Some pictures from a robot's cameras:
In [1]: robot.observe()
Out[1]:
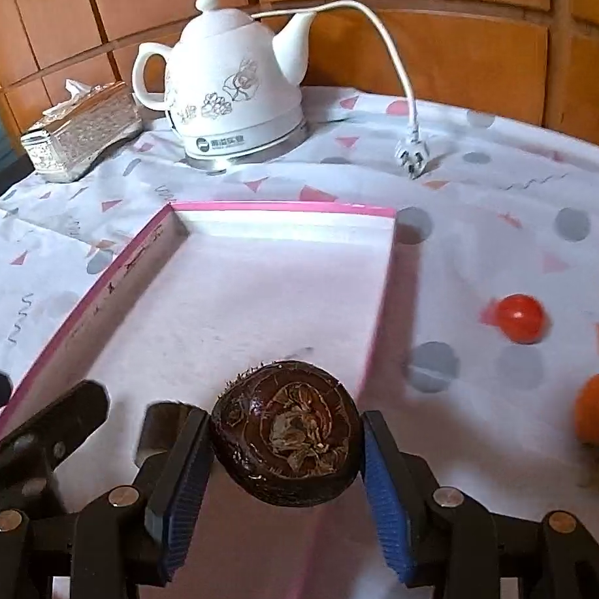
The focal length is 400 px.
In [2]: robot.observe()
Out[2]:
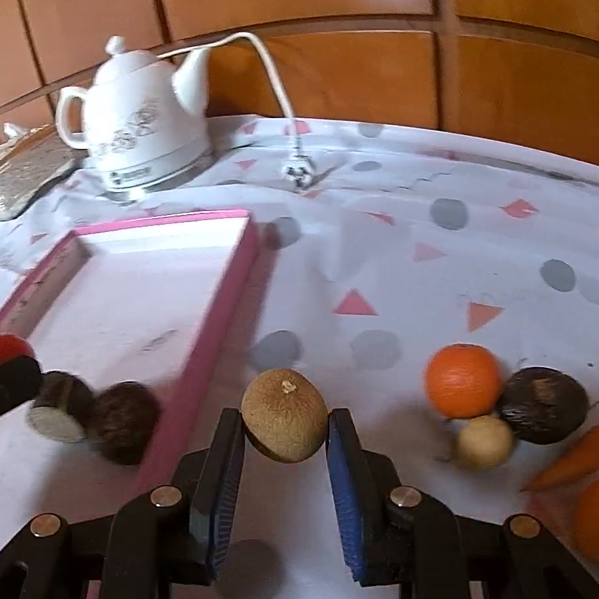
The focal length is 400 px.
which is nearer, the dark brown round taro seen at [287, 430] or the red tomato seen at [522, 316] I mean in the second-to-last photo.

Of the two, the dark brown round taro seen at [287, 430] and the red tomato seen at [522, 316], the one nearest the camera is the dark brown round taro.

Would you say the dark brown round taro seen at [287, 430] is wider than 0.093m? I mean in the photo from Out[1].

no

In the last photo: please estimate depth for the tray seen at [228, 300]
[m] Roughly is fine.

From where the picture was taken, the tray seen at [228, 300] is about 0.24m away.

